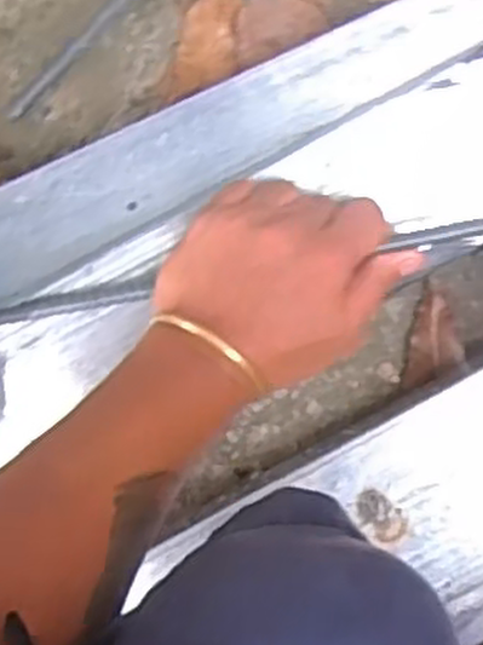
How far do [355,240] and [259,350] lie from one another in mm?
75

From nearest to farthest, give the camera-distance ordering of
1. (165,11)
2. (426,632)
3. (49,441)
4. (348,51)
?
1. (426,632)
2. (49,441)
3. (348,51)
4. (165,11)

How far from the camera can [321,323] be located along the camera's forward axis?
1.540 ft

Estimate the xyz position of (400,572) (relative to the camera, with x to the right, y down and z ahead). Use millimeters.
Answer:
(56, 89, 328)

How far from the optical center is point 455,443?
571 mm

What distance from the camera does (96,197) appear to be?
572 mm

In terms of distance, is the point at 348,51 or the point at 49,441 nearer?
the point at 49,441

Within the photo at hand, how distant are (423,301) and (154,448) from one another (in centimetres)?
25.7

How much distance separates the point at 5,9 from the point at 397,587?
0.48m

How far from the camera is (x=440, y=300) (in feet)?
1.98

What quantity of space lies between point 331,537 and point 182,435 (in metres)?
0.11

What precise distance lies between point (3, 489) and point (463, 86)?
0.37m

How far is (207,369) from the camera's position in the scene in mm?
454

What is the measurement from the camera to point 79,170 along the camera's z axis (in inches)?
22.61

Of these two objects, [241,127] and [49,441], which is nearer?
[49,441]

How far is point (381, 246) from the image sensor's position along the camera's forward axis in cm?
47.7

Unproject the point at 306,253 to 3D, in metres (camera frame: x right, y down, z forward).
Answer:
(0.033, -0.035, 0.458)

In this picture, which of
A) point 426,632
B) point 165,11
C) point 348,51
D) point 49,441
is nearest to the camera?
point 426,632

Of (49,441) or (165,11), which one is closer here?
(49,441)

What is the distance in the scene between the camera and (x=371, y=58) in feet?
1.85

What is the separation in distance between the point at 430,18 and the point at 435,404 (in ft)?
0.79

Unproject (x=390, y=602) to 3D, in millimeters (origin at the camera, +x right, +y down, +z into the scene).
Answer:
(51, 94, 314)

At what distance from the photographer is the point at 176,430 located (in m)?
0.43
